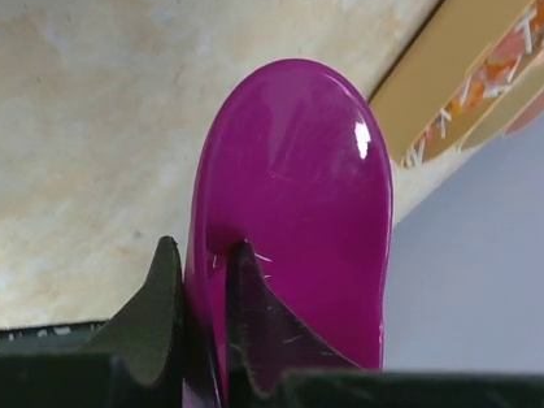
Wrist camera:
Need depth of the spot at (x=60, y=212) from the camera. A rough figure will do. 24 centimeters
Quick one: depth of the spot at (x=294, y=339)? A rough figure will do. 8 centimeters
Guess how far the spot at (x=151, y=14) is from the lens. A rough figure will do. 19 centimeters
How far is the spot at (x=346, y=127) from me, looking through this camera? A rough figure will do. 16 centimeters
I'd like the distance from the camera to the spot at (x=81, y=72). A rough figure will do. 19 centimeters
Is the spot at (x=130, y=7) farther from the camera than the spot at (x=161, y=89), or is it the other way around? the spot at (x=161, y=89)
how far the spot at (x=81, y=72) from the spot at (x=60, y=212)
A rough figure will do. 8 centimeters
